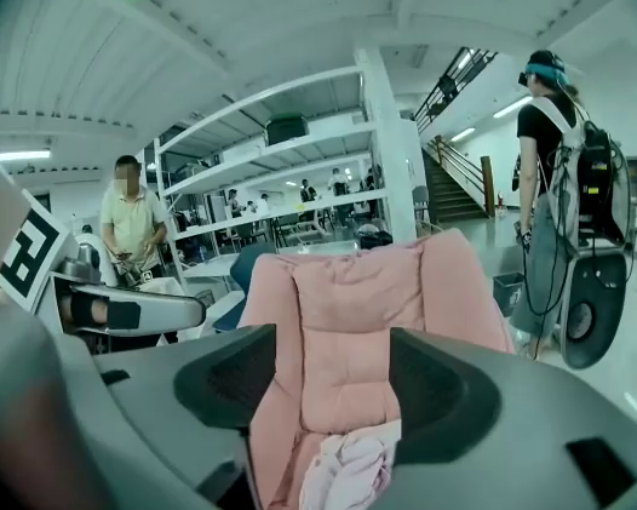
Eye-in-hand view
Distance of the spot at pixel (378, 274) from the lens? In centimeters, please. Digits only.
46.2
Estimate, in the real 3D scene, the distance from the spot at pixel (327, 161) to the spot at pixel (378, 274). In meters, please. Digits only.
1.427
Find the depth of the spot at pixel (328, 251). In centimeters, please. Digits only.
141.6
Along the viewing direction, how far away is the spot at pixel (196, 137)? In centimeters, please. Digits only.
127.6
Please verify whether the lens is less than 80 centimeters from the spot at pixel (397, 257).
Yep.
